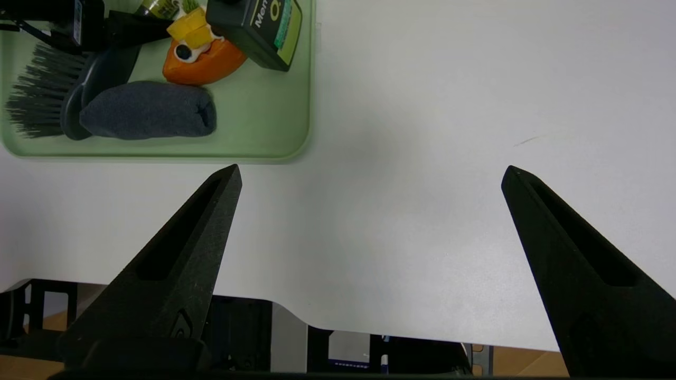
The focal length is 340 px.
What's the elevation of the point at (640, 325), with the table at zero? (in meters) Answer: 0.26 metres
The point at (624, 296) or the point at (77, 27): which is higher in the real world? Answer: the point at (624, 296)
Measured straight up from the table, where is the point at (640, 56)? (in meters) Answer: 0.00 metres
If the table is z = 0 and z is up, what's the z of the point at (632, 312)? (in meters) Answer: 0.26 metres
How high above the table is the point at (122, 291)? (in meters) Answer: 0.27 metres
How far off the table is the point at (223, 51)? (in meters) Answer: 0.03 metres
